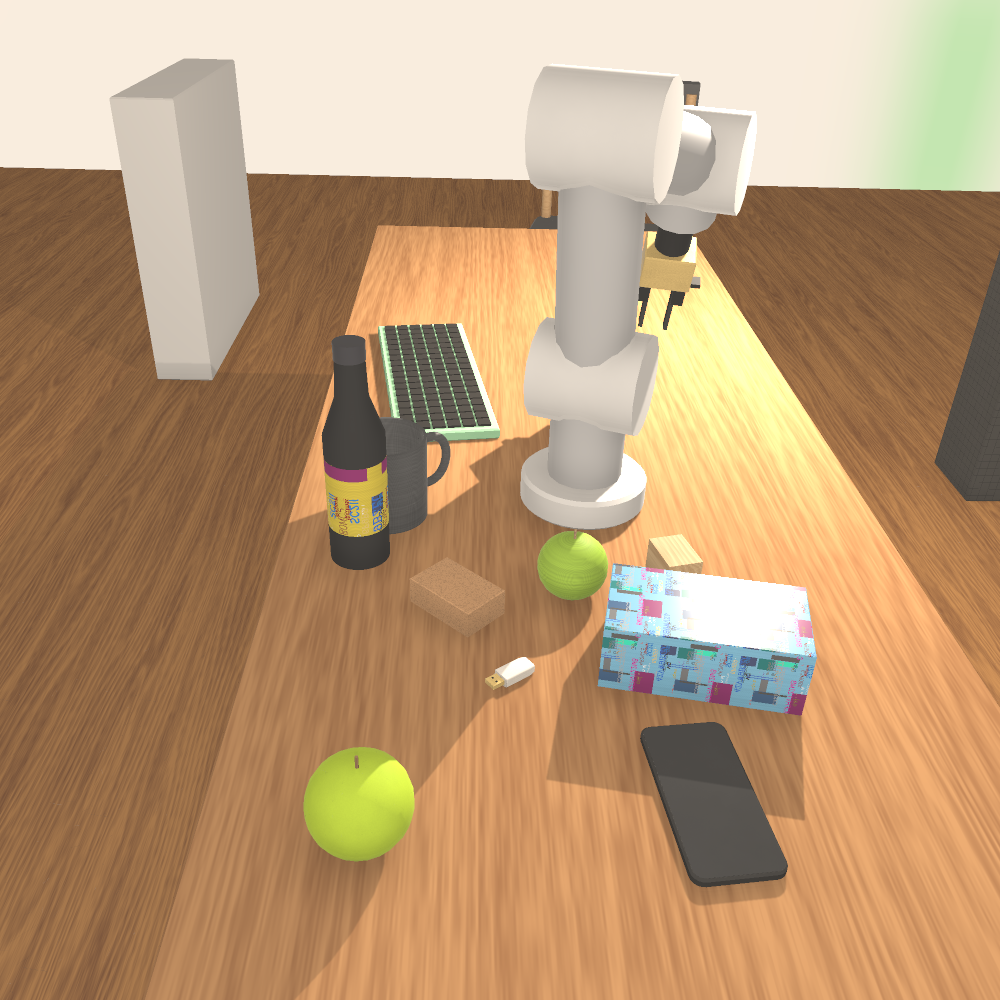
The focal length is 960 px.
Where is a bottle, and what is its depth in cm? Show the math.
Position in the image: (355, 464)
Endpoints: (323, 453), (385, 451)
Apparent size = sqrt((385 - 323)**2 + (453 - 451)**2) = 62 px
Real size ~ 5.8 cm
Depth = focal length * real size / apparent size = 960 * 5.8 / 62 = 89.8 cm
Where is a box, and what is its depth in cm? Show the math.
Position in the image: (708, 639)
Endpoints: (605, 624), (815, 653)
Apparent size = sqrt((815 - 605)**2 + (653 - 624)**2) = 212 px
Real size ~ 16.9 cm
Depth = focal length * real size / apparent size = 960 * 16.9 / 212 = 76.5 cm
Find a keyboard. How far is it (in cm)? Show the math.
Position in the image: (436, 381)
Endpoints: (387, 390), (479, 375)
Apparent size = sqrt((479 - 387)**2 + (390 - 375)**2) = 93 px
Real size ~ 13.0 cm
Depth = focal length * real size / apparent size = 960 * 13.0 / 93 = 134.2 cm
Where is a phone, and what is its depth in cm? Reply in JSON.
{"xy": [711, 806], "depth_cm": 70.4}
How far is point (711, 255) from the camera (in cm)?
407.9
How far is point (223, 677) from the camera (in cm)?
178.6
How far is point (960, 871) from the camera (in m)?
0.672
